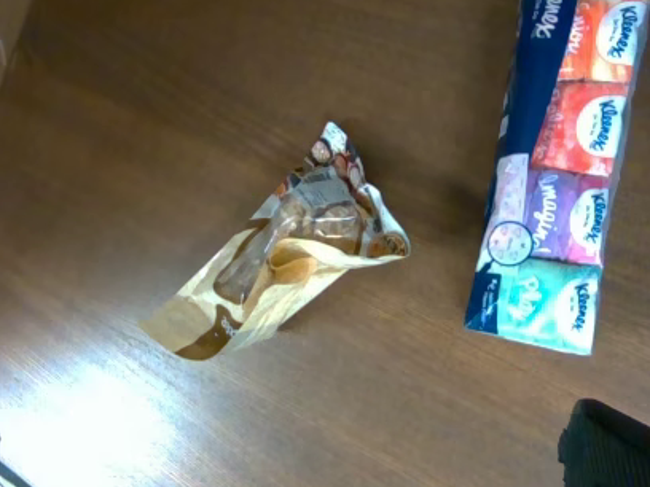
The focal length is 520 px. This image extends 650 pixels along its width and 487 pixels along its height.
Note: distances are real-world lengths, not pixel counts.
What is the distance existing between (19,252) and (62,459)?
0.689 ft

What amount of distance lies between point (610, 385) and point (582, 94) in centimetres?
19.1

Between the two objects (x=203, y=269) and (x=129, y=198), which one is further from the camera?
(x=129, y=198)

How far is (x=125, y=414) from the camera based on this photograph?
1.520 ft

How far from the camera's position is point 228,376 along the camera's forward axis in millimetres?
435

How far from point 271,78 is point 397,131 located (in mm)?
120

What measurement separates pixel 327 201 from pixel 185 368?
202 mm

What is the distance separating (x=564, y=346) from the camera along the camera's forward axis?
30.9 cm

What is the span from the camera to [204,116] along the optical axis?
1.499ft

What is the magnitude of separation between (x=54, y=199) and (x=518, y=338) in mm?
440

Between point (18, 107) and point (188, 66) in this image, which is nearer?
point (188, 66)

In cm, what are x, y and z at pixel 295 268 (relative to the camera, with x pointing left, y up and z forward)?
(2.2, -1.8, 38.2)

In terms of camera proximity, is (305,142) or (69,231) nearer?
(305,142)

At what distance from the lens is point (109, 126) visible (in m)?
0.488

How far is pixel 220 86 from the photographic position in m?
0.454

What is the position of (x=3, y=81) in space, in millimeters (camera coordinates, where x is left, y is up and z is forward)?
(342, 172, 534)

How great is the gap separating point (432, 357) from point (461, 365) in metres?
0.021

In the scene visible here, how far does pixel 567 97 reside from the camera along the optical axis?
0.315m

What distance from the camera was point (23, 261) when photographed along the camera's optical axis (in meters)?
0.511

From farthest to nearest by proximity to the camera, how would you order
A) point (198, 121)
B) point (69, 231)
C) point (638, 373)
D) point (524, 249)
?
point (69, 231) > point (198, 121) > point (638, 373) > point (524, 249)

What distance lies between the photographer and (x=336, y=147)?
40.4 cm

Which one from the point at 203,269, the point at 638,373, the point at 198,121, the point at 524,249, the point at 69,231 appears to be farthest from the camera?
the point at 69,231

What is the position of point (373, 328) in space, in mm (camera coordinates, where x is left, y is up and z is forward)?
(-37, -66, 400)
